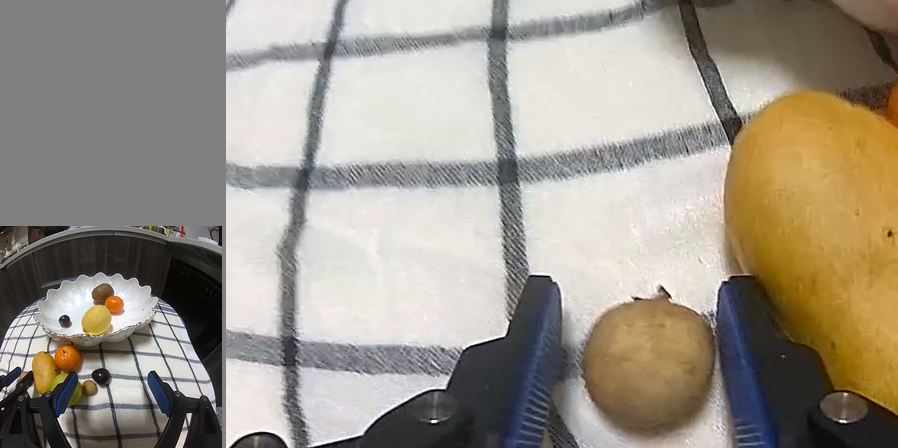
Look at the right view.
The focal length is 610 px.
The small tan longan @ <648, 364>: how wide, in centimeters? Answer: 2.5
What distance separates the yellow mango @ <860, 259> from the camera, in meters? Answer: 0.106
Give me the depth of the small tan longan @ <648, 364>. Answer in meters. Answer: 0.104
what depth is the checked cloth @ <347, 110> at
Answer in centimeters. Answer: 17.3
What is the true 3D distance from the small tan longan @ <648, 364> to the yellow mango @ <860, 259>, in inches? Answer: 1.7
